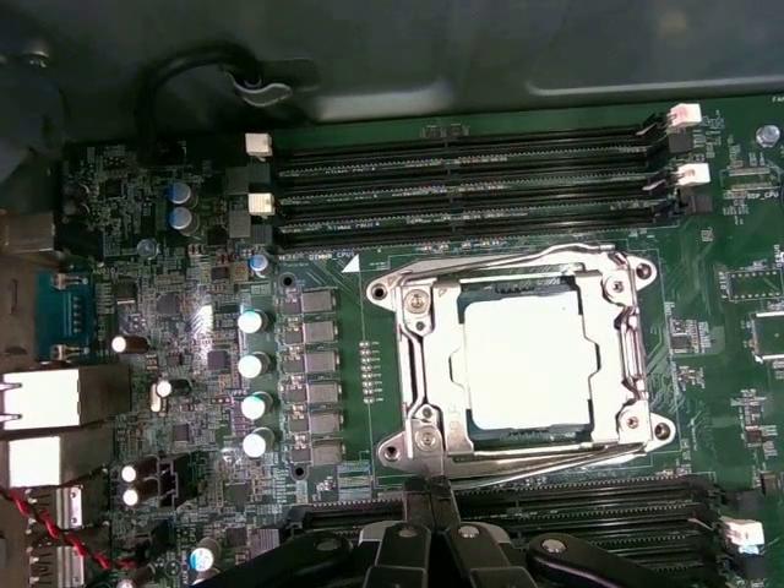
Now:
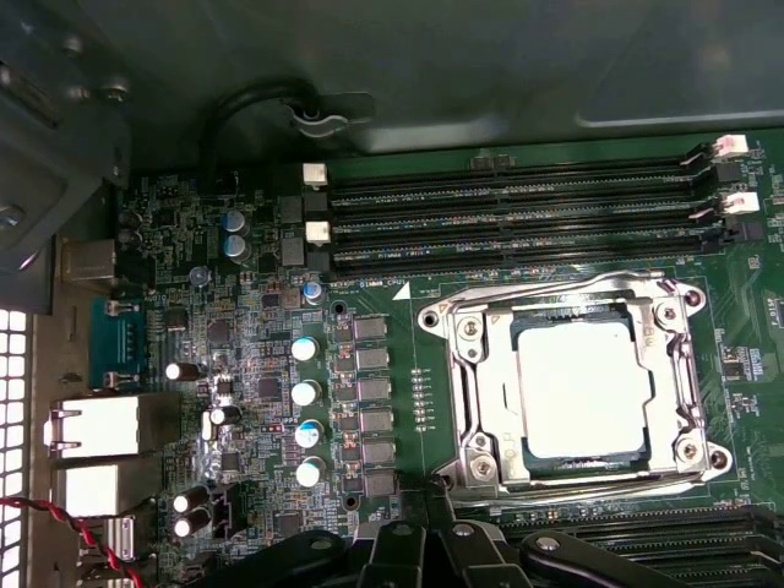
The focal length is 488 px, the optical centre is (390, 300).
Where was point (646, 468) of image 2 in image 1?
[589, 439]
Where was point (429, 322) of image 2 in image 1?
[378, 295]
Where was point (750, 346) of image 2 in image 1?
[699, 319]
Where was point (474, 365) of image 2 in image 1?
[421, 338]
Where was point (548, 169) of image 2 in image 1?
[501, 139]
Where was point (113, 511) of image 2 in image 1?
[57, 481]
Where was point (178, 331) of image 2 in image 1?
[127, 304]
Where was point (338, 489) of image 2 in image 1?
[287, 459]
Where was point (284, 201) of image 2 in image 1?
[232, 172]
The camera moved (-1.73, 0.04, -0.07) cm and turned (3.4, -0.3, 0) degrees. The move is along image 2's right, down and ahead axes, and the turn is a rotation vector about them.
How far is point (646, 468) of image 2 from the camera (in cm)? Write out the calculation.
In image 1: (589, 439)
Lens distortion: small
Corrected for the turn = (589, 439) rotated by (-3.4, 0.3, 0) degrees = (596, 471)
Shift in x = 596 - 646 = -50 px
Pixels from centre = 596 - 390 = 206 px
Depth = (focal length * move right - pixels from centre * move ahead) / shift = (488 * (-1.73) - 206 * (-0.07)) / (-50) = (-844.24 - (-14.42)) / (-50) = -829.82 / (-50) = 16.6 cm
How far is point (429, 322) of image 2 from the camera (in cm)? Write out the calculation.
In image 1: (378, 295)
Lens distortion: small
Corrected for the turn = (378, 295) rotated by (-3.4, 0.3, 0) degrees = (381, 324)
Shift in x = 381 - 429 = -48 px
Pixels from centre = 381 - 390 = -9 px
Depth = (focal length * move right - pixels from centre * move ahead) / shift = (488 * (-1.73) - (-9) * (-0.07)) / (-48) = (-844.24 - 0.63) / (-48) = -844.87 / (-48) = 17.6 cm
